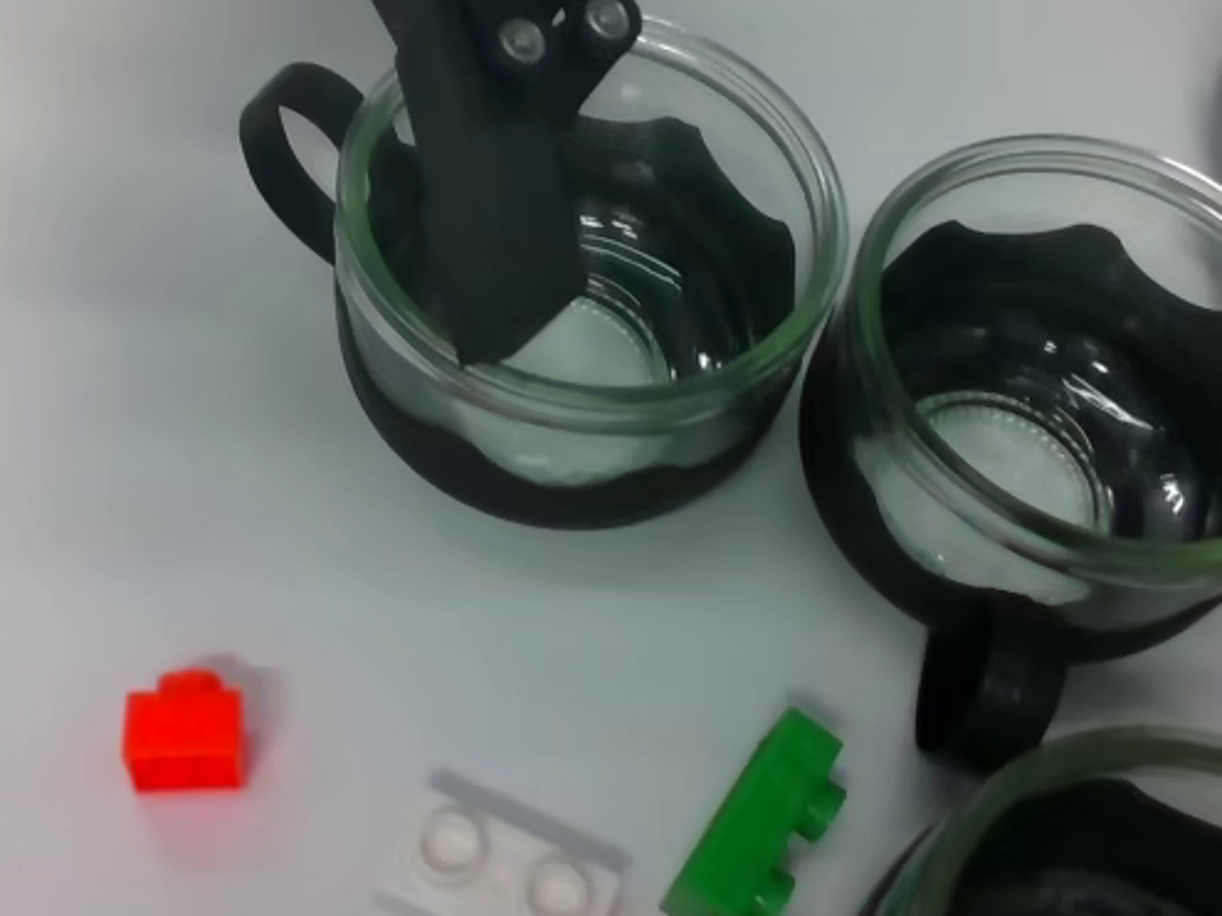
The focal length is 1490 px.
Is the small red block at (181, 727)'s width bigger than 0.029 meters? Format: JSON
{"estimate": false}
